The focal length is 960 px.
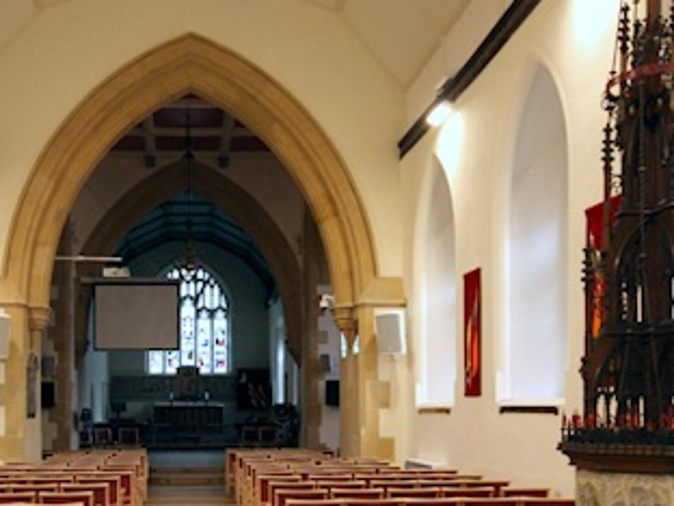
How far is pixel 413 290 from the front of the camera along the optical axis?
13277mm

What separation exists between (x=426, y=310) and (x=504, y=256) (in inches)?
139

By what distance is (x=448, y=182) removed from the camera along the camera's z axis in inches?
456

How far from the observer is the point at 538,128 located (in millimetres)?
9890

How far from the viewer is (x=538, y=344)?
985cm

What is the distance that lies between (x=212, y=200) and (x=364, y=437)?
8.67 metres

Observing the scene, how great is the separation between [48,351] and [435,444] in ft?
25.3

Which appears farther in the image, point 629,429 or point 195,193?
point 195,193

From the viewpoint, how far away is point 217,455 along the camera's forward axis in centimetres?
2015

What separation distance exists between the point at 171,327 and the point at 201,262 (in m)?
9.24

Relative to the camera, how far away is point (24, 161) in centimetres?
1266

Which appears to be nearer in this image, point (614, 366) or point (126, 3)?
point (614, 366)

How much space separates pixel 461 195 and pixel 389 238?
8.62ft

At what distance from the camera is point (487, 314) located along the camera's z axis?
9955mm

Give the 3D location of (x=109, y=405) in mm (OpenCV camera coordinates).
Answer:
(-6445, 4304, 26258)

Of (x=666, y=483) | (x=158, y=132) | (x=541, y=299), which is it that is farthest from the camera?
(x=158, y=132)

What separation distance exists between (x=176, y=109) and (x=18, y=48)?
533 centimetres

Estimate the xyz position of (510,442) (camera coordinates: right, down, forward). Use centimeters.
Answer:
(161, 179, 923)

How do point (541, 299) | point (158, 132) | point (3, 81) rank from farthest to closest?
1. point (158, 132)
2. point (3, 81)
3. point (541, 299)

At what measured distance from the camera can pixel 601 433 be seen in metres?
3.58

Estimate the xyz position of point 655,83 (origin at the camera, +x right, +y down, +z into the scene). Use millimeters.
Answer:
(1188, -634, 3886)

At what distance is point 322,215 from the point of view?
45.7 ft

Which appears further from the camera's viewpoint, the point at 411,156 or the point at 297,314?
the point at 297,314
